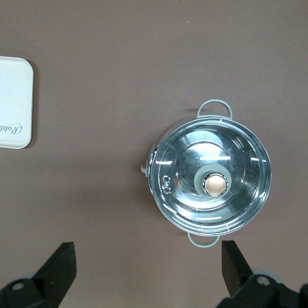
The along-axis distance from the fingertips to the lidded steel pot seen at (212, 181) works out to 278mm.
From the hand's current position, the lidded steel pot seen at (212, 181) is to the right.
